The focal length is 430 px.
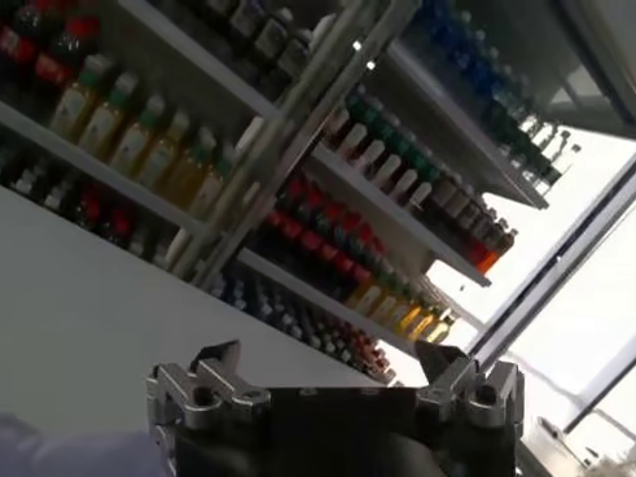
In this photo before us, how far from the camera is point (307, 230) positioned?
49.40 inches

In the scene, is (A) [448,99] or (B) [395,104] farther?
(B) [395,104]

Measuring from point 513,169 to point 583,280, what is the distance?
1.54 metres

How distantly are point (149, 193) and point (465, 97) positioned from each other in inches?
38.67

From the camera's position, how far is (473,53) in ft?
4.31

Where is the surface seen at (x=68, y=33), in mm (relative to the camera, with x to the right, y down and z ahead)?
(-537, -439, 899)

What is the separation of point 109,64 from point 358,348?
1.15 meters

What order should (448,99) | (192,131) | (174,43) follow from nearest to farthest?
(174,43) → (192,131) → (448,99)

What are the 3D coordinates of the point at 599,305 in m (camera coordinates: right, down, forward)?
(1.734, 0.412, 2.667)

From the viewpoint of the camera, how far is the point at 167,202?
1064 mm

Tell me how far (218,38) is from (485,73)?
0.82m

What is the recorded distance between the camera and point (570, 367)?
280.2 cm

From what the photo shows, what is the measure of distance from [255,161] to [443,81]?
64.6cm

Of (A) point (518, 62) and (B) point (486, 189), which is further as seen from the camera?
(B) point (486, 189)

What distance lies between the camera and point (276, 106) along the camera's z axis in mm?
1094

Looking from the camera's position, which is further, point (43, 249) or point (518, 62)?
point (518, 62)

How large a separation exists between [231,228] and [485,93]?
3.049 ft

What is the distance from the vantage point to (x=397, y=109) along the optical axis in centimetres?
153.7

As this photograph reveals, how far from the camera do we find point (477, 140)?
140.7 cm

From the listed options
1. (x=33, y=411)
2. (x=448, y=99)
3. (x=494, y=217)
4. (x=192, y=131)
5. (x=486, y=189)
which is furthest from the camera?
(x=486, y=189)

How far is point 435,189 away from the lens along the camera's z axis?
1.38 m

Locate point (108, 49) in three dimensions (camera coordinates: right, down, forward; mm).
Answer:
(-594, -532, 1190)

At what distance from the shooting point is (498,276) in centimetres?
214.3
